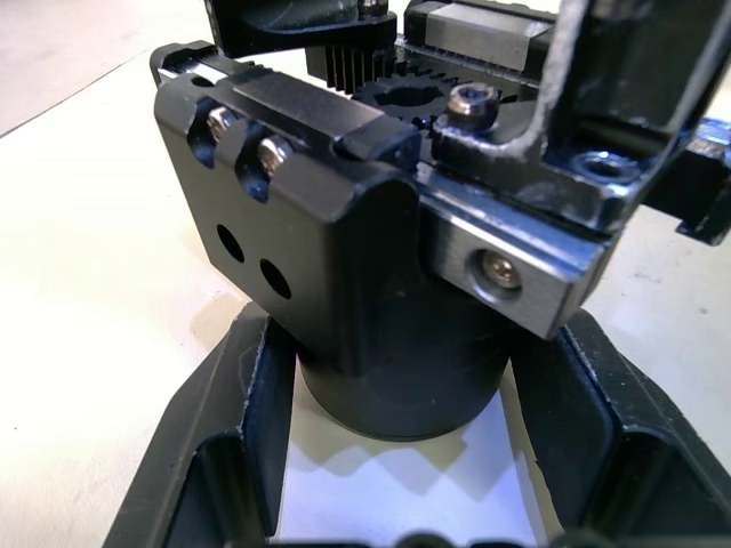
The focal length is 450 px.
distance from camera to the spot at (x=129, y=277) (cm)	11.8
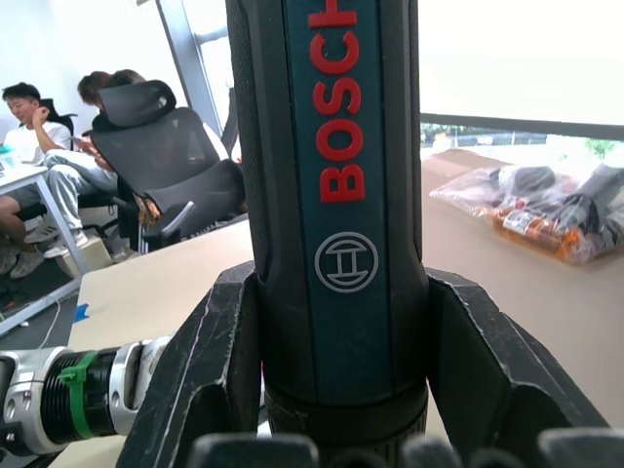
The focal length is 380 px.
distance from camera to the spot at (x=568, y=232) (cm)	43.1
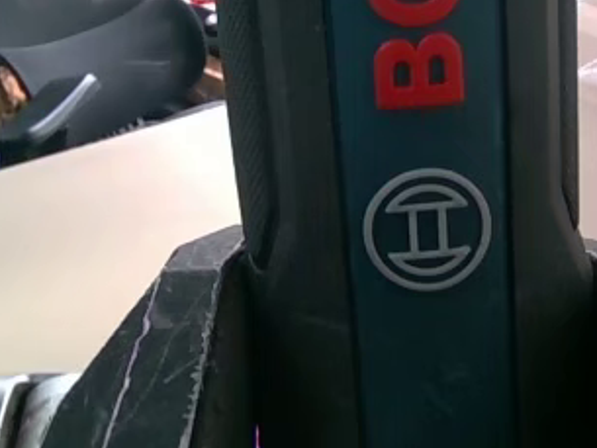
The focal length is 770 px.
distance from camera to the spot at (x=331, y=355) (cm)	7.4
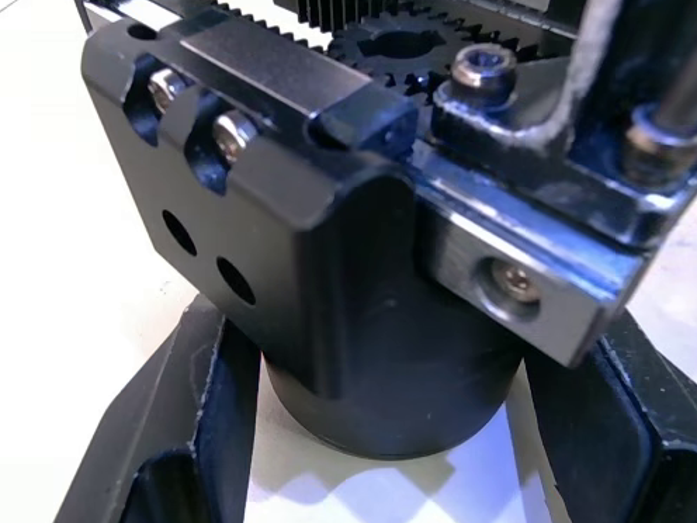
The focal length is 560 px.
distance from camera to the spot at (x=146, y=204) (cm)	6.4
